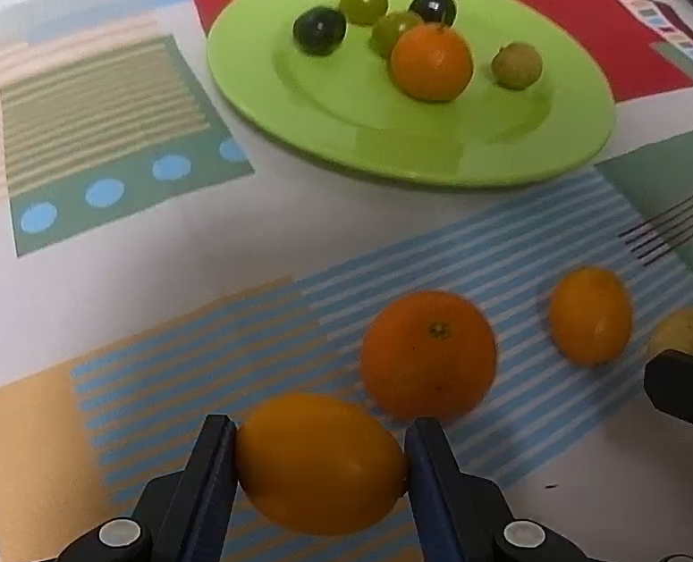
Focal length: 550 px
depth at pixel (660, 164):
263 mm
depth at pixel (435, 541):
84 mm
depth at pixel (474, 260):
208 mm
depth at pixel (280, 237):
206 mm
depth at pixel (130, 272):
190 mm
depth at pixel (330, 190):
223 mm
